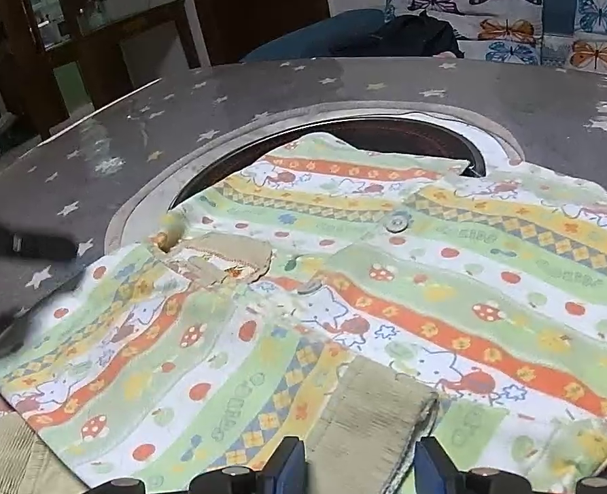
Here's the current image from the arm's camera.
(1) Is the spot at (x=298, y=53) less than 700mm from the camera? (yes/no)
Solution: No
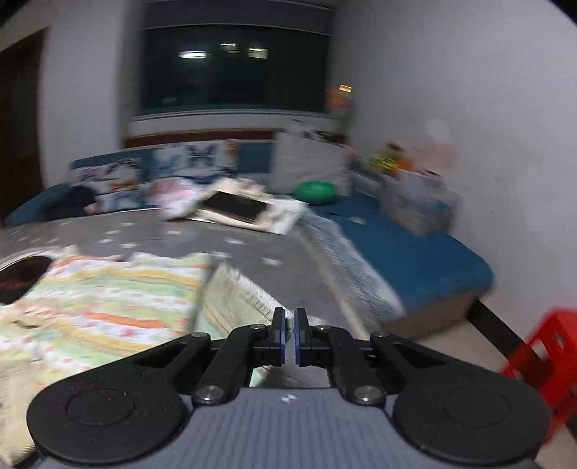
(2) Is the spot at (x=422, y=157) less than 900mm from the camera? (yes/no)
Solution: No
